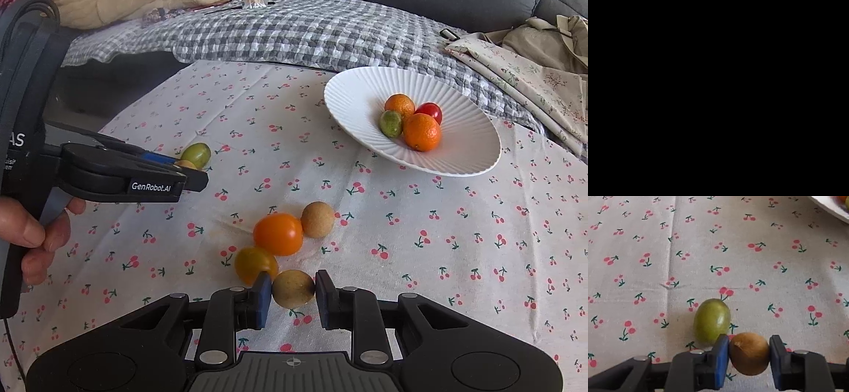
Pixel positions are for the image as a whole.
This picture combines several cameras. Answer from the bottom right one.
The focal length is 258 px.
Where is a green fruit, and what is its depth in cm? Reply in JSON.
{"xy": [712, 326], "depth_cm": 17.8}
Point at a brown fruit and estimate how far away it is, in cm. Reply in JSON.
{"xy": [749, 353], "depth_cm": 13.3}
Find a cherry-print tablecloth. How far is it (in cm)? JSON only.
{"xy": [719, 241], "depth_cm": 26.3}
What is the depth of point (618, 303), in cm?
20.7
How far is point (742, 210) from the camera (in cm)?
29.6
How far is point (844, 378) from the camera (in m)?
0.093
